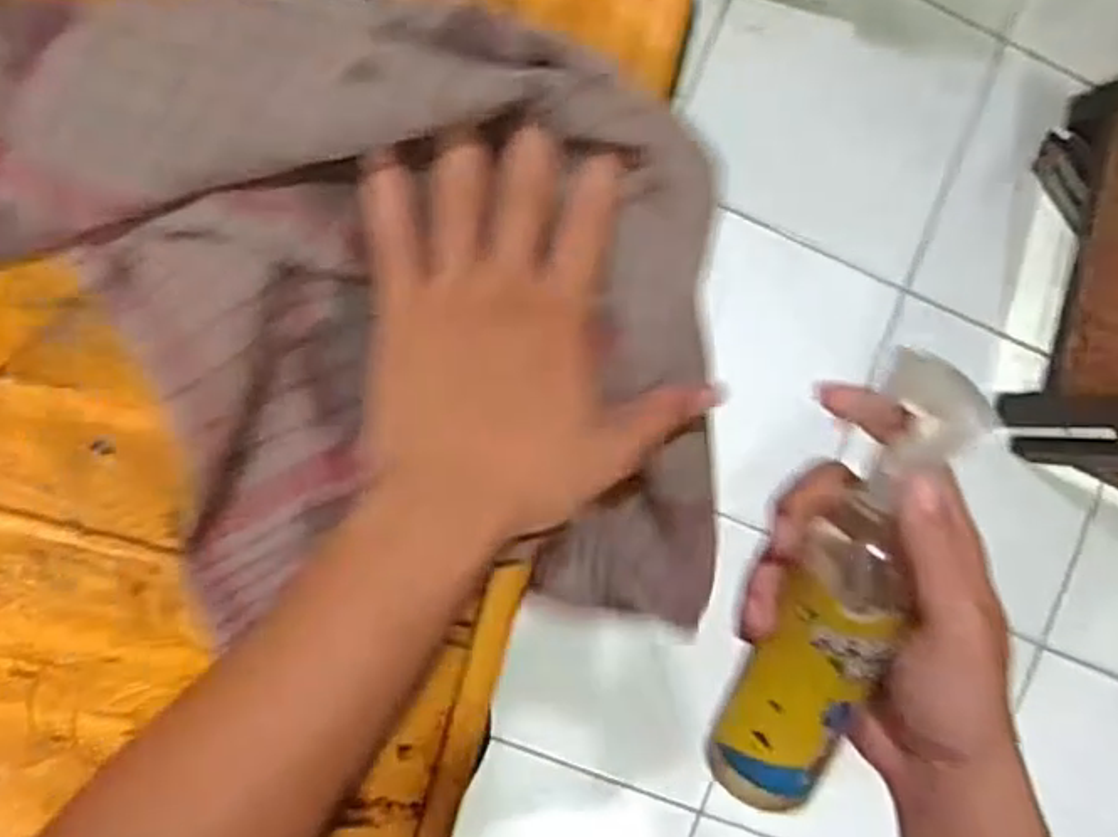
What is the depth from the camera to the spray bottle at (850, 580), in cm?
36.6
